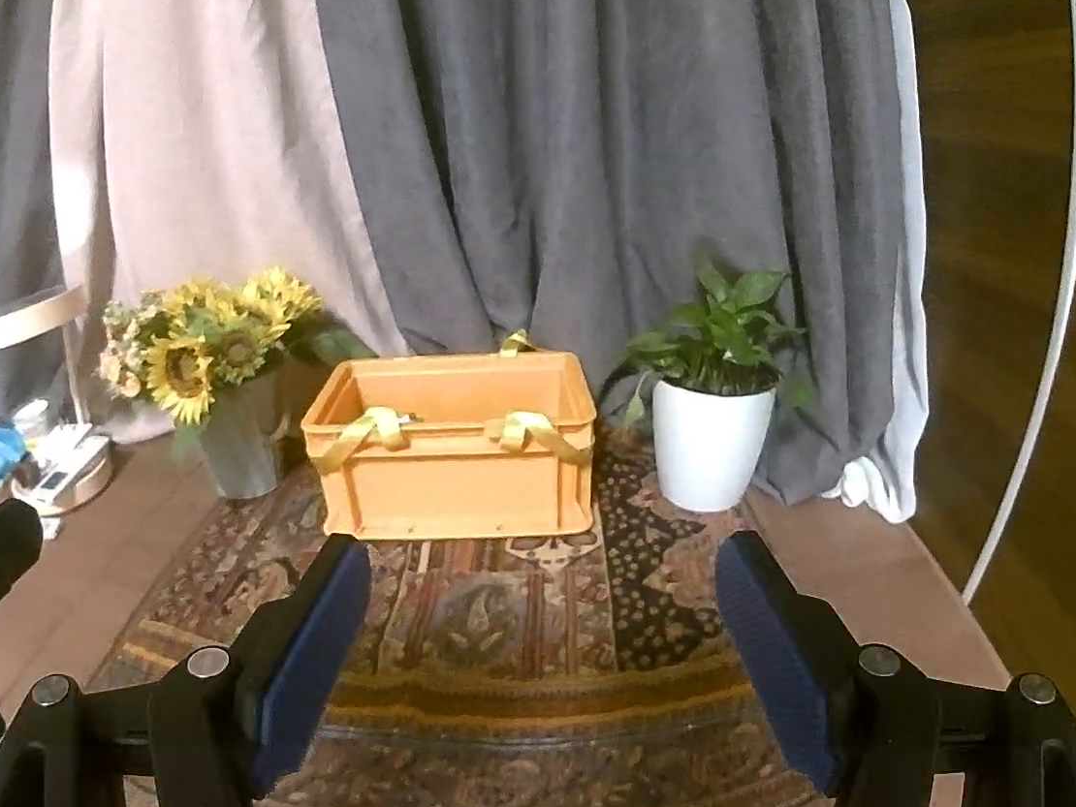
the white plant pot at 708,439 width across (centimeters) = 12
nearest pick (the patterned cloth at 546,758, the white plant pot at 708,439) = patterned cloth
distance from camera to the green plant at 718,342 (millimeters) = 581
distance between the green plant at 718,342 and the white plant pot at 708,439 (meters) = 0.11
